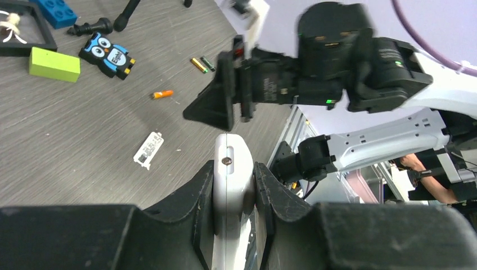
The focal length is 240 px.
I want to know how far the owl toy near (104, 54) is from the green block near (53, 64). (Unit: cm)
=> Approximately 7.8 cm.
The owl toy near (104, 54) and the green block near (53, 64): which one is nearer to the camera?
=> The green block.
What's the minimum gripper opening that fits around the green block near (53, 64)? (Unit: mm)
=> Roughly 33 mm.
